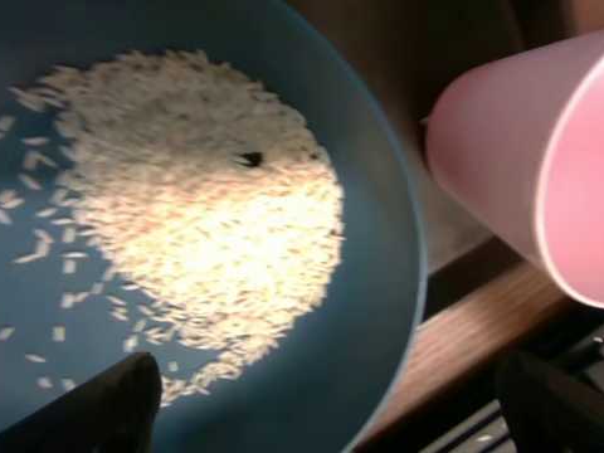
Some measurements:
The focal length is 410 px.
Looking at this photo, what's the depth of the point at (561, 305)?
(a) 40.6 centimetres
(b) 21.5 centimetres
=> b
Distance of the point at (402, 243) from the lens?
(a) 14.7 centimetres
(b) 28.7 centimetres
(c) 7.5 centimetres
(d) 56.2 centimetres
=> a
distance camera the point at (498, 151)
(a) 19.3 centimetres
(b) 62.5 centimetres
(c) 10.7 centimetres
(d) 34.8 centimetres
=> c
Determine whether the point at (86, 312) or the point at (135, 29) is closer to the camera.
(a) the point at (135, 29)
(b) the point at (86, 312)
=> a
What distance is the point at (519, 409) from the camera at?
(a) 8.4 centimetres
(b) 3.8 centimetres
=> a
